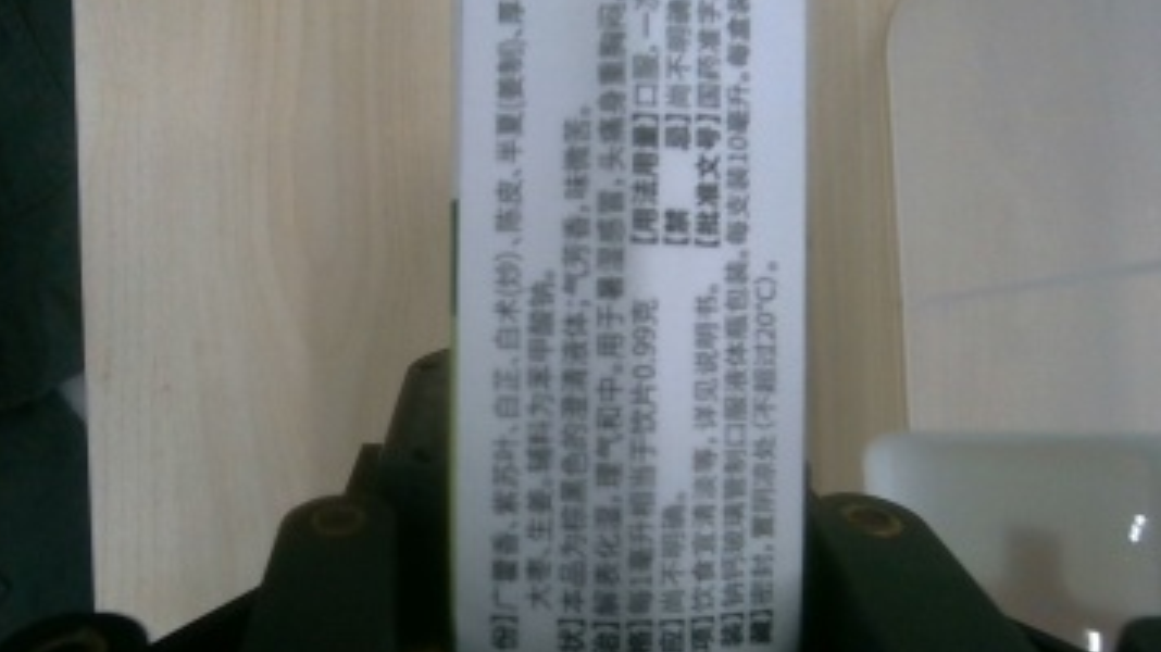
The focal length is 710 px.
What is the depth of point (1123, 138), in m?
0.19
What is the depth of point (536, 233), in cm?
6.3
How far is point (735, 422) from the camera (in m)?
0.07
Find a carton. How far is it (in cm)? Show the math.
Pixel: (627, 356)
Edges: (454, 355), (803, 355)
Apparent size = 803 - 454 = 349 px
Actual size ~ 3.3 cm
Depth = focal length * actual size / apparent size = 710 * 3.3 / 349 = 6.7 cm
